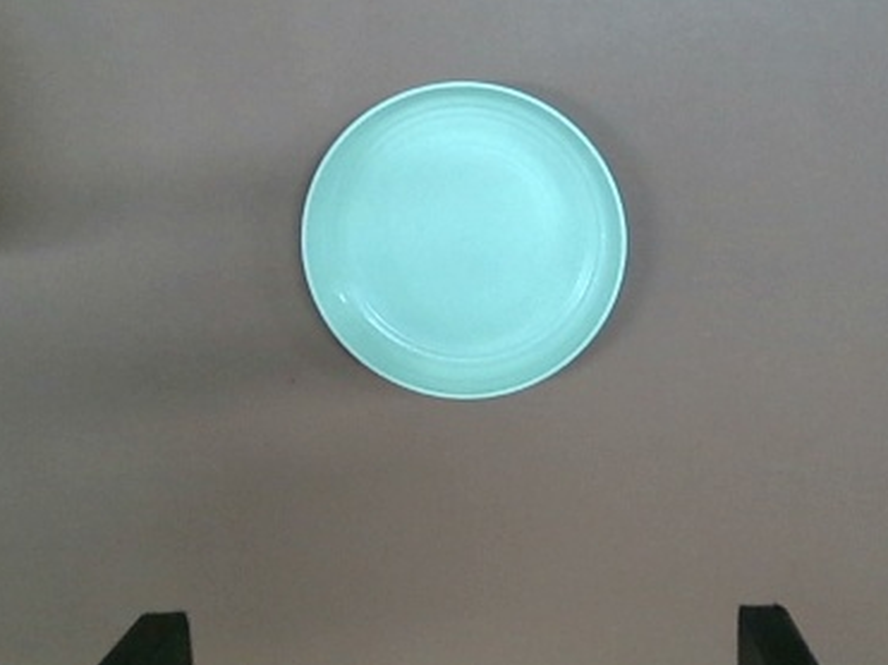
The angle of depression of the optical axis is 72 degrees.
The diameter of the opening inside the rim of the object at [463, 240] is 17.9 cm.
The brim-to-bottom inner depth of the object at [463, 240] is 1.2 cm.
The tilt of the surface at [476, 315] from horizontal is 2 degrees.
